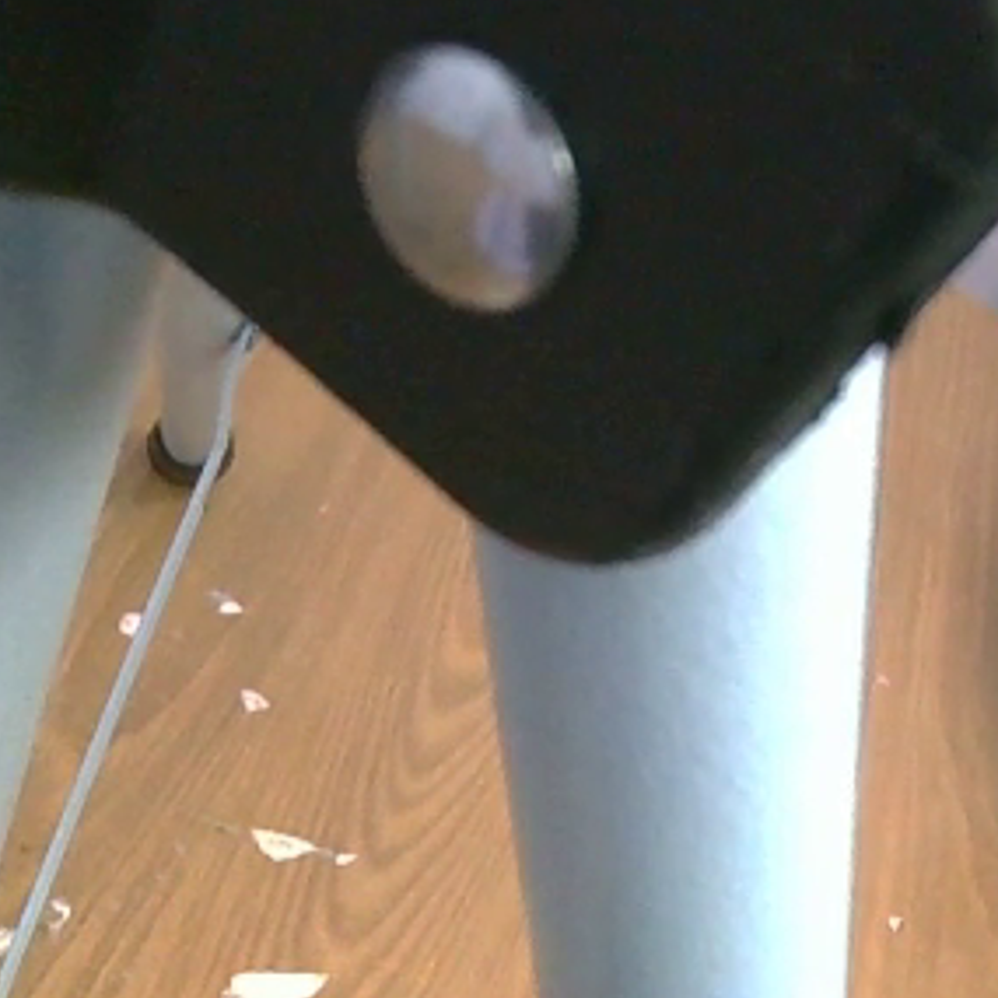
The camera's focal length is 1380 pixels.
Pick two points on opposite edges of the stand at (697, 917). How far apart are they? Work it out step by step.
True span: about 1.4 cm
Edge pixels: (527, 908), (848, 926)
Apparent span = sqrt((848 - 527)^2 + (926 - 908)^2) = 322 px
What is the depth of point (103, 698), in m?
0.297
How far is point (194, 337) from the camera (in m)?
0.316
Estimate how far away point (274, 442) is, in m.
0.360
